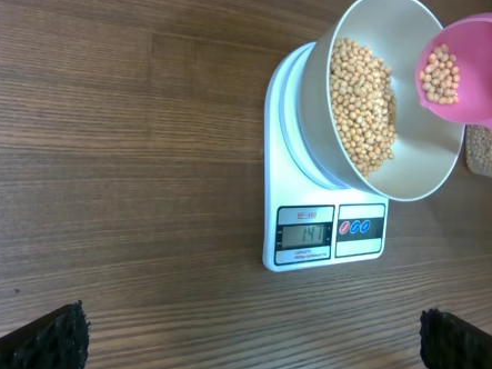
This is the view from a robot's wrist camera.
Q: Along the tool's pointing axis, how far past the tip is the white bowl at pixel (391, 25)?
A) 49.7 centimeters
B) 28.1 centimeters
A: B
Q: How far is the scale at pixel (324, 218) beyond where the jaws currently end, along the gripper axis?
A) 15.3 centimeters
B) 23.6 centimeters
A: B
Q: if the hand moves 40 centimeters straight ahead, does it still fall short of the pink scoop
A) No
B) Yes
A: A
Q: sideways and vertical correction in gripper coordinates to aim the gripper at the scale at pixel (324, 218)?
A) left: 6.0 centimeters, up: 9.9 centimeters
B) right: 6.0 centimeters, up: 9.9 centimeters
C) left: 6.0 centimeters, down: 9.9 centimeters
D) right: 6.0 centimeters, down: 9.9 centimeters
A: D
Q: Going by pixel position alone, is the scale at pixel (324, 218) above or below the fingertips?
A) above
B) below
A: A
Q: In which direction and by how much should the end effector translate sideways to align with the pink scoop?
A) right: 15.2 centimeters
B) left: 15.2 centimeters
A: A
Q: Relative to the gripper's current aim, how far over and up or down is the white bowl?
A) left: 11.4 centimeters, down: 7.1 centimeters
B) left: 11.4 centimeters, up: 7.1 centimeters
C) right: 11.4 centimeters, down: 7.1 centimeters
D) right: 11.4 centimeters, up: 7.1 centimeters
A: D
